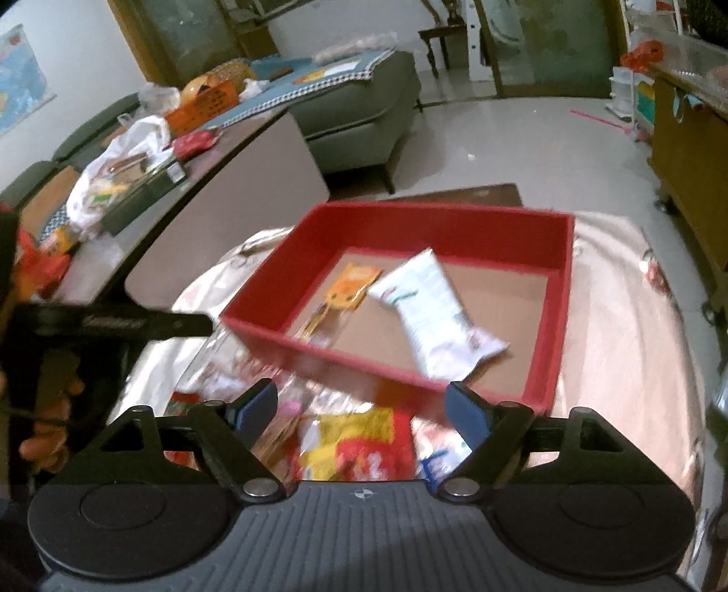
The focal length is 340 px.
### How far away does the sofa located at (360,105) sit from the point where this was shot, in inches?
30.7 inches

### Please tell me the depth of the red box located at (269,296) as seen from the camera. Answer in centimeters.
34.7 centimeters

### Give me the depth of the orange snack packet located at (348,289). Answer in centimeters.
36.3 centimeters

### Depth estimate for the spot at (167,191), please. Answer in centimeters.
51.1 centimeters

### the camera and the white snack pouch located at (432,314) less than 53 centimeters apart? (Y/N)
Y

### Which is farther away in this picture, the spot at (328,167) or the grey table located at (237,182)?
the spot at (328,167)

